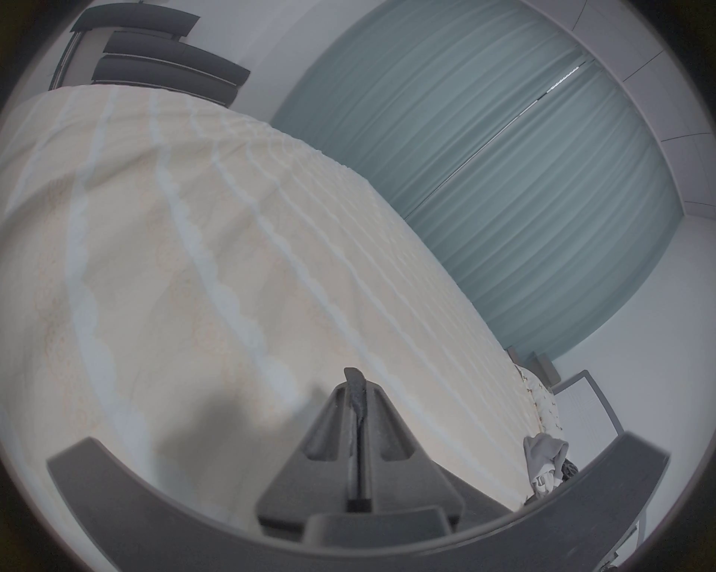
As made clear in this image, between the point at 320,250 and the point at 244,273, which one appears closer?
the point at 244,273

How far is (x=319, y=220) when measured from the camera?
10.86 inches

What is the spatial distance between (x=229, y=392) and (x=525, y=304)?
1.738 meters

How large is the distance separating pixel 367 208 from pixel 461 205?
38.38 inches

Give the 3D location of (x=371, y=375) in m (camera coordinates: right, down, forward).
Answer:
(0.013, 0.077, 0.156)

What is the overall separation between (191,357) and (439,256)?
1441 millimetres

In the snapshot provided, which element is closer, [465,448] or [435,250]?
[465,448]

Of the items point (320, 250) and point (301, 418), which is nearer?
point (301, 418)

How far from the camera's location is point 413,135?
3.754 ft

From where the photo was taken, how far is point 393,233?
0.587 m

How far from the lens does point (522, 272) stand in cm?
112.2

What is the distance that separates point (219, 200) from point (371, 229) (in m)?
0.337

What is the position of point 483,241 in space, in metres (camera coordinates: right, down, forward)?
(0.882, -0.307, 1.179)

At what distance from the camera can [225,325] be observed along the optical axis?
9.9cm

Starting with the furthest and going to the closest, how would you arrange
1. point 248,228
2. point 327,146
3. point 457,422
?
point 327,146 → point 457,422 → point 248,228

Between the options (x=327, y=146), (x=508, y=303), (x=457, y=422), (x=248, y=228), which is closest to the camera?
(x=248, y=228)

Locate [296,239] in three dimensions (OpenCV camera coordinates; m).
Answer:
(-0.065, -0.051, 0.203)

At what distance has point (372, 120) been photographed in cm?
120.4

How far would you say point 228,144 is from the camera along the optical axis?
21.8cm

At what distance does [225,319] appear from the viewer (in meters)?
0.101

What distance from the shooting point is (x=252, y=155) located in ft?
0.828

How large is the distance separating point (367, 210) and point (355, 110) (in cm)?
137.5

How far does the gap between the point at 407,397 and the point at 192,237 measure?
0.746 feet
